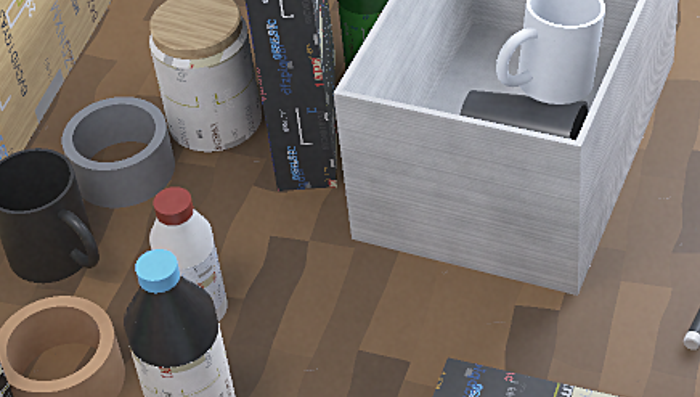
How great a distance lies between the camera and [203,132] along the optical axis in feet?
4.750

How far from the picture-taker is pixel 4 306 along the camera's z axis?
4.472 feet

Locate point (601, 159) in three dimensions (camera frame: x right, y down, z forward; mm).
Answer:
(199, -31, 1282)

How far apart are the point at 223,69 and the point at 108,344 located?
28.0 centimetres

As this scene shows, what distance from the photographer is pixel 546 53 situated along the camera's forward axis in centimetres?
134.3

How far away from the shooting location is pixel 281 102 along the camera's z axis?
1.352 m

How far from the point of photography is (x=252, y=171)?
1451 mm

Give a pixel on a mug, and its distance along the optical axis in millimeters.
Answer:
(554, 47), 1336 millimeters

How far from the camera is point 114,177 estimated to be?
1406mm

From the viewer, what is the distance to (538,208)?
1262 mm

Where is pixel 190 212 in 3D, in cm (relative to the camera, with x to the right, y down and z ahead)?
(-12.5, 1.1, 125.1)

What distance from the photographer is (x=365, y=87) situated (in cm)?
131.2
